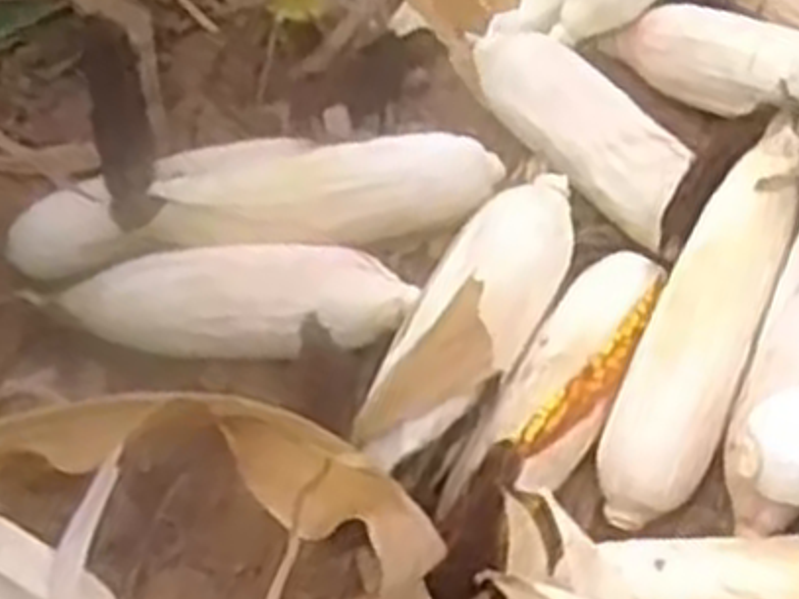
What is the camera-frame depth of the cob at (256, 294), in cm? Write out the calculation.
Edge pixels: (50, 302), (415, 302)
Physical span across the line of sight ≈ 20.5 cm
Span in pixels = 415 − 50 = 365 px
Focal length ≈ 1510 px
Distance from the camera = focal length × physical span ÷ span in pixels = 1510 × 20.5 ÷ 365 = 84.8 cm
